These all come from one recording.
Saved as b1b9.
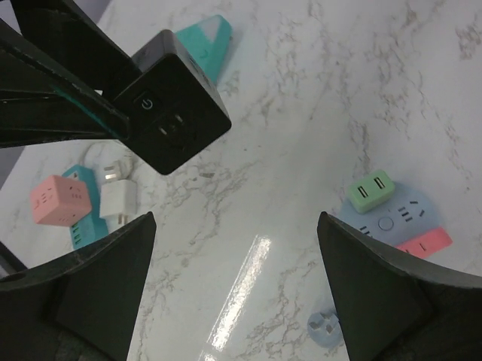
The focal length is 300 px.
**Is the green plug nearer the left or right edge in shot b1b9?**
right

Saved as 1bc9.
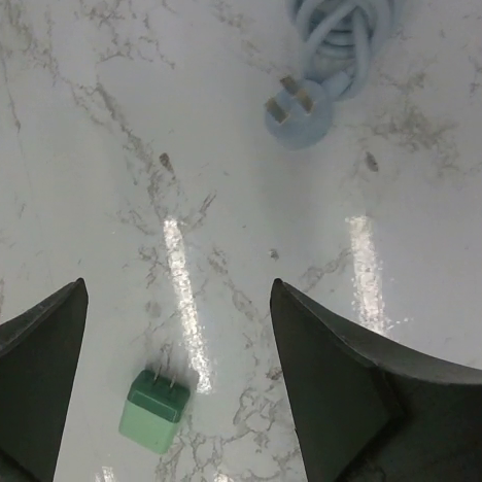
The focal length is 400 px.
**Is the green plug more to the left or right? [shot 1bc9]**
left

